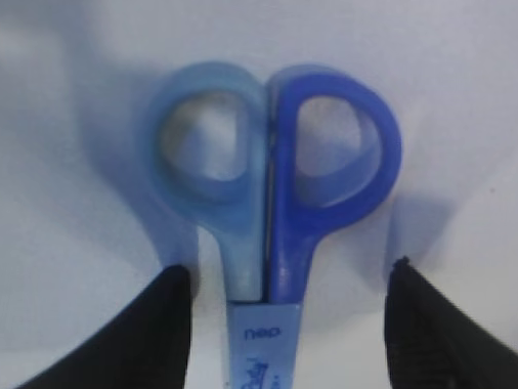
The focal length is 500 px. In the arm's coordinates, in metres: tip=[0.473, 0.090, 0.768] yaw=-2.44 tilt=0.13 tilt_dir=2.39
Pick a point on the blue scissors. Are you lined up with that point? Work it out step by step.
Blue scissors: pixel (264, 226)
Going straight down, the gripper lands at: (289, 301)
Error right in the image ≈ -0.006 m
Error up in the image ≈ 0.024 m
Image right, in the arm's axes = (cos(yaw), sin(yaw)) = (cos(-2.44), sin(-2.44)) = (-0.764, -0.645)
Image up, in the arm's axes = (-sin(yaw), cos(yaw)) = (0.645, -0.764)
Move = error right × image right + error up × image up = -0.006 × (-0.764, -0.645) + 0.024 × (0.645, -0.764) = (0.020, -0.014) m
New position = tip + move = (0.473, 0.090) + (0.020, -0.014) = (0.493, 0.076) m
Distance to move = √(0.020² + (-0.014)²) = 0.024 m
Lined up (within 0.02 m)? 0.024 ≥ 0.02, so no
